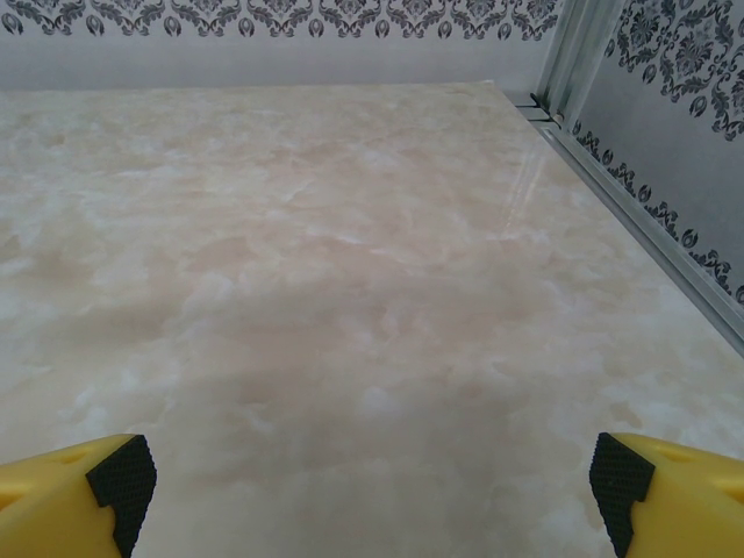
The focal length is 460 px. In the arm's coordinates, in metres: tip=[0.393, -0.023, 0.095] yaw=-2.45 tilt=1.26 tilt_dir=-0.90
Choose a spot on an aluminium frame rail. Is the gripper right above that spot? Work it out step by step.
Aluminium frame rail: pixel (643, 227)
Where the gripper would land: below the picture
Offset right in the picture ≈ 0.204 m
Offset up in the picture ≈ 0.222 m
Picture right, in the arm's axes = (cos(yaw), sin(yaw)) = (cos(-2.45), sin(-2.45)) = (-0.770, -0.638)
Picture up, in the arm's axes = (-sin(yaw), cos(yaw)) = (0.638, -0.770)
Move = offset right · picture right + offset up · picture up = 0.204 · (-0.770, -0.638) + 0.222 · (0.638, -0.770) = (-0.015, -0.301) m
Target = tip + move = (0.393, -0.023) + (-0.015, -0.301) = (0.378, -0.324) m
Length of the move = √((-0.015)² + (-0.301)²) = 0.301 m
Lined up (within 0.02 m)? 0.301 ≥ 0.02, so no
